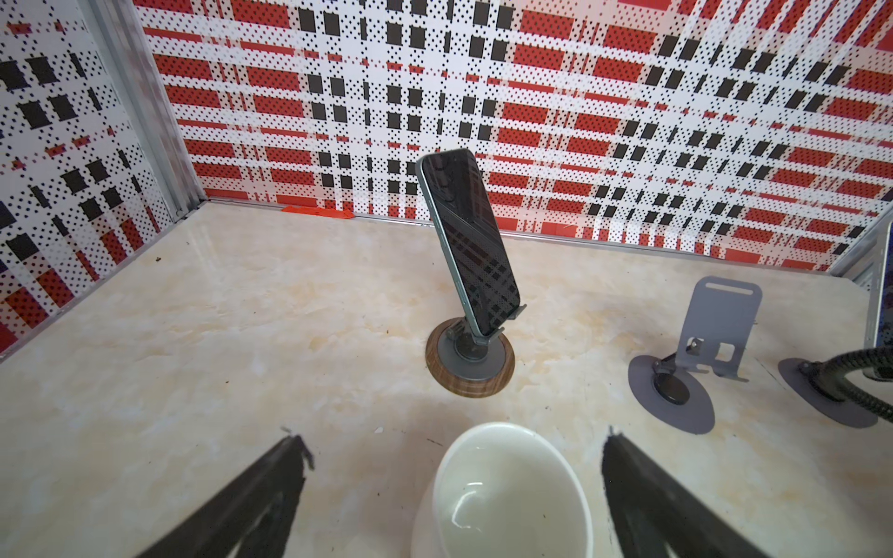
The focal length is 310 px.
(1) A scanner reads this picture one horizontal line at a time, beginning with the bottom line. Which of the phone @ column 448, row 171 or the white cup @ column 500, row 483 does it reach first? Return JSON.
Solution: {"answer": "the white cup"}
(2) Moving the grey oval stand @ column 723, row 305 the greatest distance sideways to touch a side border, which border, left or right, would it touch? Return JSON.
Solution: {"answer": "left"}
